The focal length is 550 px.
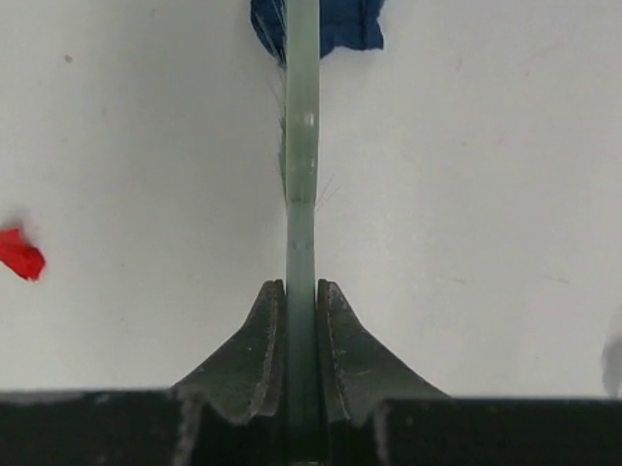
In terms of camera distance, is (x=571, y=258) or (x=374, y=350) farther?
(x=571, y=258)

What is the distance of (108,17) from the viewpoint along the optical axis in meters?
0.310

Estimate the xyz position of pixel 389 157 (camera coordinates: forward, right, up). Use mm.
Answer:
(320, 46, 45)

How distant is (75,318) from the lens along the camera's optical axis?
1.085ft

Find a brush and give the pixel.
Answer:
[300,103]

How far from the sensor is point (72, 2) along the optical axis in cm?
30.9

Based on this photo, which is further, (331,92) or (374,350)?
(331,92)

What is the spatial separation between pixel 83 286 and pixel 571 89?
0.313 meters

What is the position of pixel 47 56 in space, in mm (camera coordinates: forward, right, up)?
(312, -153, 103)

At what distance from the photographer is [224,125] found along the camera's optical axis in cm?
31.8

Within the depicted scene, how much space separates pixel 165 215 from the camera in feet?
1.062

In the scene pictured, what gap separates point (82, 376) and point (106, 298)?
52 millimetres

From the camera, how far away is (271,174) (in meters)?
0.321

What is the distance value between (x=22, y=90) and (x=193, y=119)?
4.01 inches

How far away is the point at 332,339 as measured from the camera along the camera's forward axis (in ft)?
0.328

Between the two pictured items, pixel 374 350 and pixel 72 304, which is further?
pixel 72 304

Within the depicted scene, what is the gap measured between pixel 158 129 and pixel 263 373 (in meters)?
0.260

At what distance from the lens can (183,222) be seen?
0.324 m
